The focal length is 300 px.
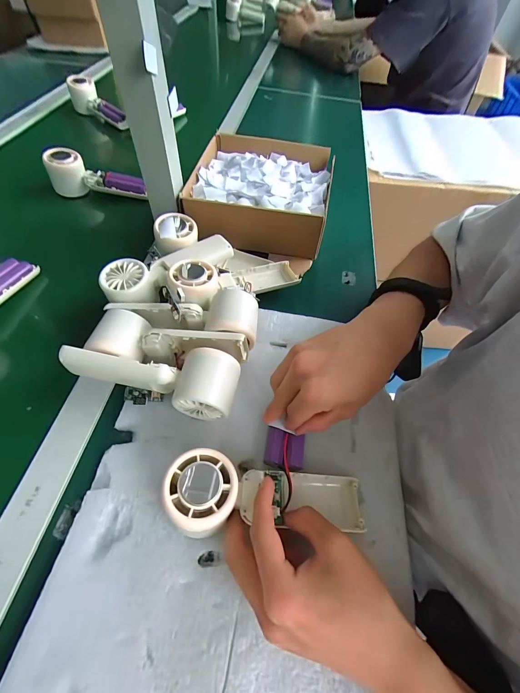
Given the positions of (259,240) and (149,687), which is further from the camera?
(259,240)

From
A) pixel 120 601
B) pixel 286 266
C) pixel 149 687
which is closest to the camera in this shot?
pixel 149 687

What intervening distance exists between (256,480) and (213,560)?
74 millimetres

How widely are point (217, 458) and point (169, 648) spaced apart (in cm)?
13.0

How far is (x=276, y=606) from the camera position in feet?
0.58

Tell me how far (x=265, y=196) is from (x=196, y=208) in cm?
9.6

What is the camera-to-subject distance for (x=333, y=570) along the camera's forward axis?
0.19 m

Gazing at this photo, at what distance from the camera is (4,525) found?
0.25 meters

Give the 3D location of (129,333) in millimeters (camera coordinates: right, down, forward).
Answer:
(-135, -14, 312)

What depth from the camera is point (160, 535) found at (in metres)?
0.25

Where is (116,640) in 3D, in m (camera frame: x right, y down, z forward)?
(-0.102, 0.207, 0.212)

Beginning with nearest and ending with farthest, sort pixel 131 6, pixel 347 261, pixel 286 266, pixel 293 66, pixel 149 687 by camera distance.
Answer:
pixel 149 687 → pixel 131 6 → pixel 286 266 → pixel 347 261 → pixel 293 66

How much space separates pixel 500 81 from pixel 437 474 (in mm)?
1895

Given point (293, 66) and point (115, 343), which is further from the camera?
point (293, 66)

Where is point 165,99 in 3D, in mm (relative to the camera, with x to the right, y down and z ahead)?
(-107, -280, 340)

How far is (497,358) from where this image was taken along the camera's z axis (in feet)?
0.76

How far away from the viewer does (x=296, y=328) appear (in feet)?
1.24

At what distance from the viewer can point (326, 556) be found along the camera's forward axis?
0.656 ft

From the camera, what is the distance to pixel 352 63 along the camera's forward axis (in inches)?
39.16

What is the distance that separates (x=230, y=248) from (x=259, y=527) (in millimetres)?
318

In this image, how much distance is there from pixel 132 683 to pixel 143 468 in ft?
0.45

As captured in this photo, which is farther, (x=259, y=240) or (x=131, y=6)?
(x=259, y=240)

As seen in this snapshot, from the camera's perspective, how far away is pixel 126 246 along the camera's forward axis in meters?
0.47
